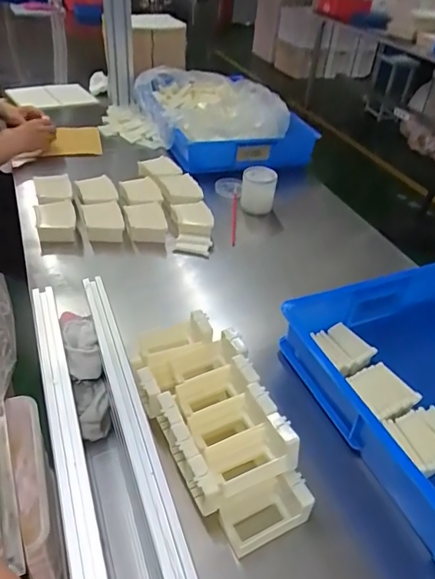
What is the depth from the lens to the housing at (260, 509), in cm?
54.9
